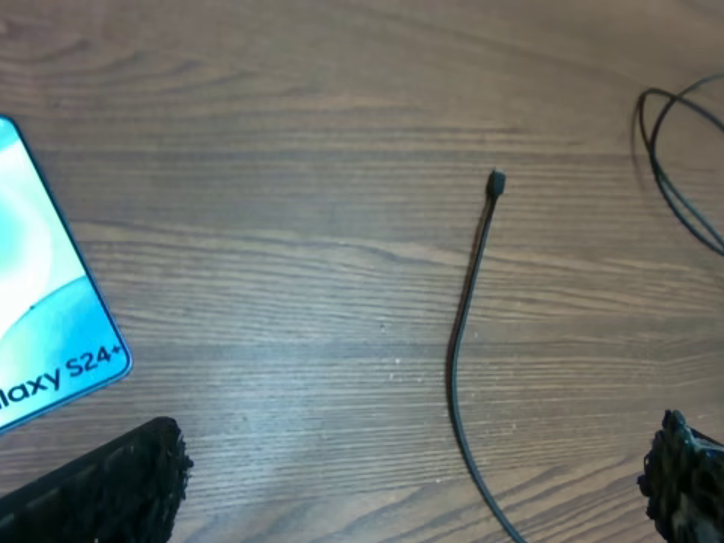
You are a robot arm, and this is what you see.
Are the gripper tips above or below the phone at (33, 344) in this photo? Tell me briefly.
The gripper tips appear below the phone at (33, 344) in the photo.
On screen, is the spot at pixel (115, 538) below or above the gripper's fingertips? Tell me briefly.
In the photo, the spot at pixel (115, 538) is below the gripper's fingertips.
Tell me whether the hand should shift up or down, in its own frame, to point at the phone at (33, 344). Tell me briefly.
It's down in the gripper's frame.
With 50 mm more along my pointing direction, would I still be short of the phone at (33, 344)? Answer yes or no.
yes
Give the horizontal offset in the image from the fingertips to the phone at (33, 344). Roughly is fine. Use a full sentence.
The lateral offset of the phone at (33, 344) from the gripper fingertips is 0.19 m to the left.
